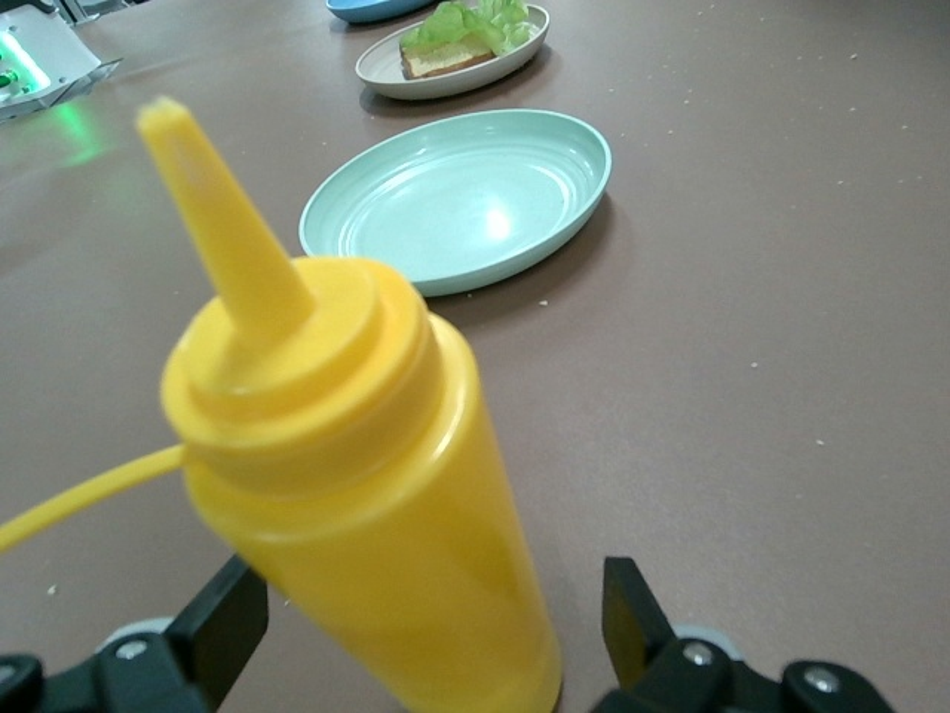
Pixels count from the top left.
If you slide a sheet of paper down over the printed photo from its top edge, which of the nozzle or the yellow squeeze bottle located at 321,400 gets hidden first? the nozzle
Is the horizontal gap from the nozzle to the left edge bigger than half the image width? no
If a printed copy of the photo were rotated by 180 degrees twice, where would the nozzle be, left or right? left
